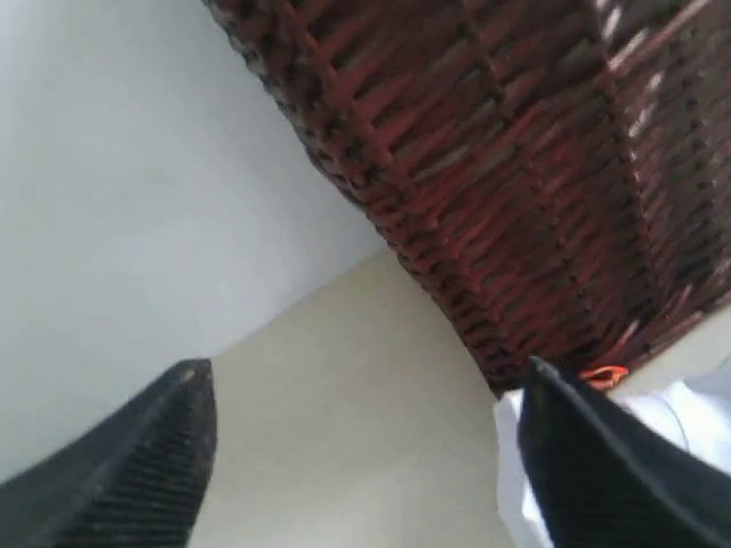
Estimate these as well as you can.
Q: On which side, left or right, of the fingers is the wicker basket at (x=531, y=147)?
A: Right.
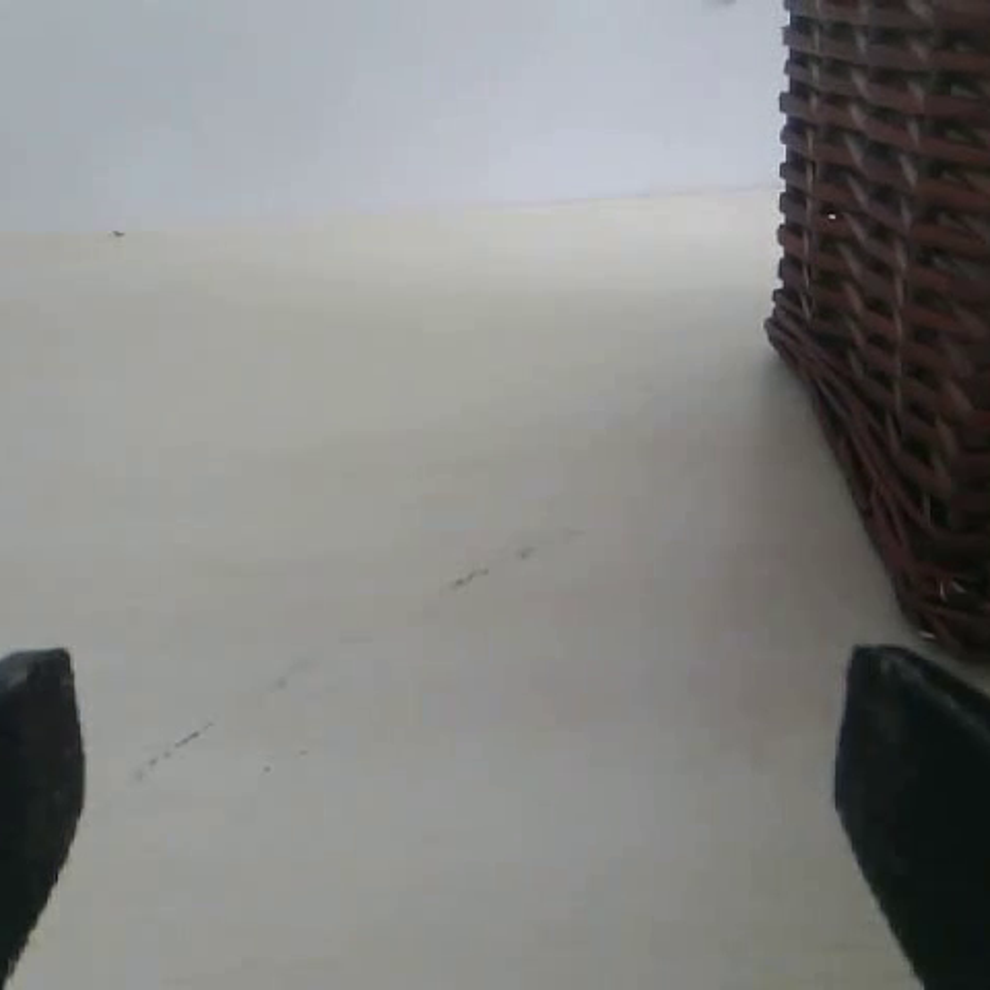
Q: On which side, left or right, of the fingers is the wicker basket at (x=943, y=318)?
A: Right.
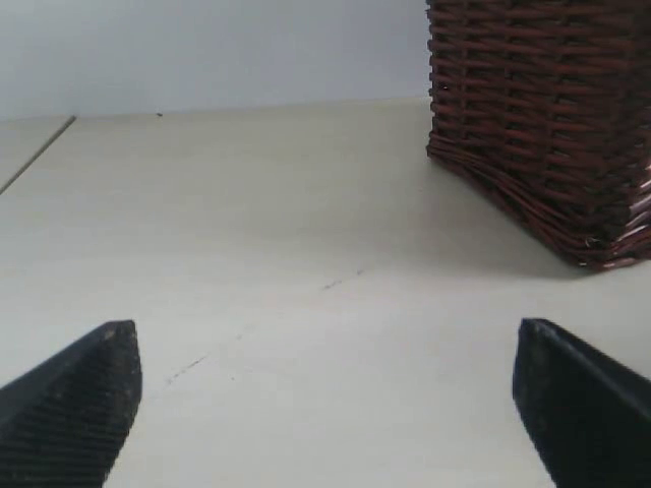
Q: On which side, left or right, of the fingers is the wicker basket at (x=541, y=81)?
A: Right.
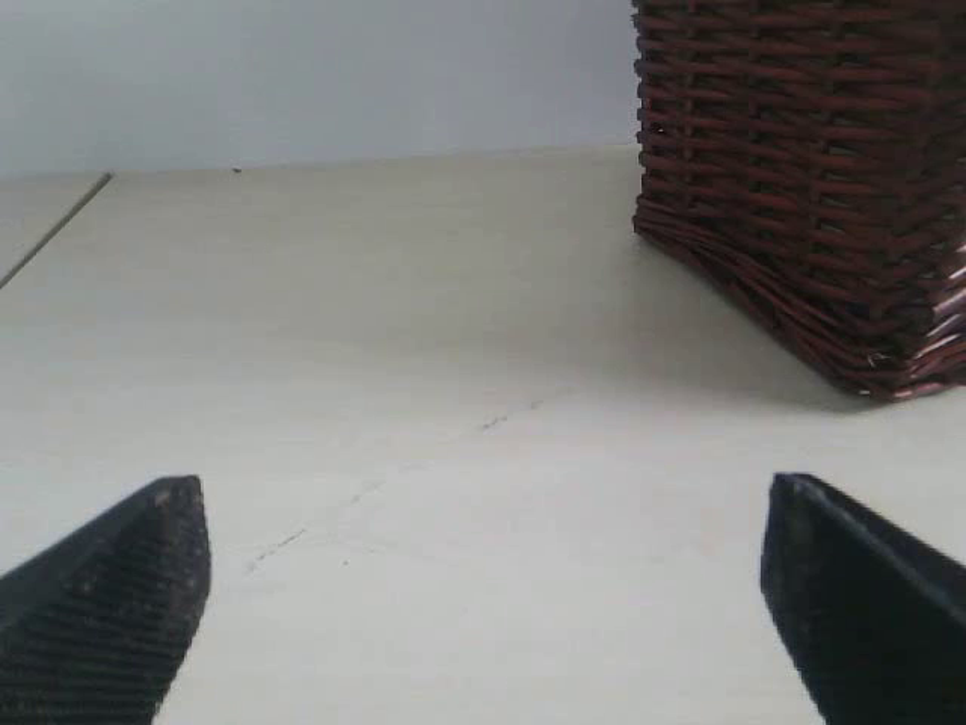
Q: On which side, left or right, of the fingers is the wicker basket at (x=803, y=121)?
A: Right.
